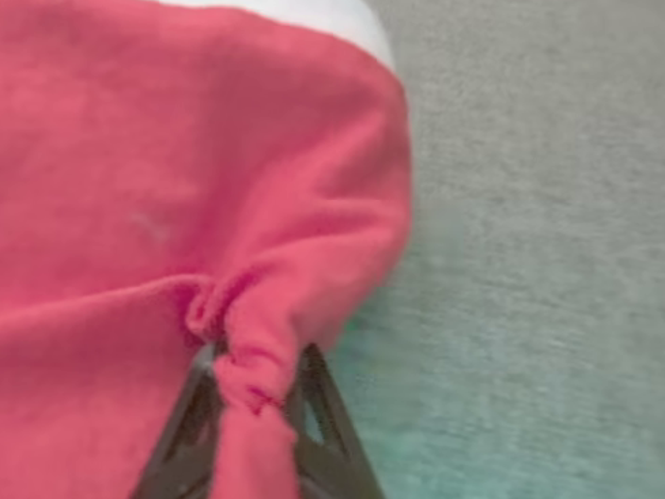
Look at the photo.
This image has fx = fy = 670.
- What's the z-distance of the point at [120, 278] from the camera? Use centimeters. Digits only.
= 10.2
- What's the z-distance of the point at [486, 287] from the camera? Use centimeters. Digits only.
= 13.2
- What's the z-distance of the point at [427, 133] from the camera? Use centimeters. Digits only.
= 15.5
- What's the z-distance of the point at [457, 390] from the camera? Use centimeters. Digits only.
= 11.8
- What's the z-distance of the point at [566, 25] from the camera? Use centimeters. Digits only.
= 19.4
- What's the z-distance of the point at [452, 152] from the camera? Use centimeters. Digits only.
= 15.3
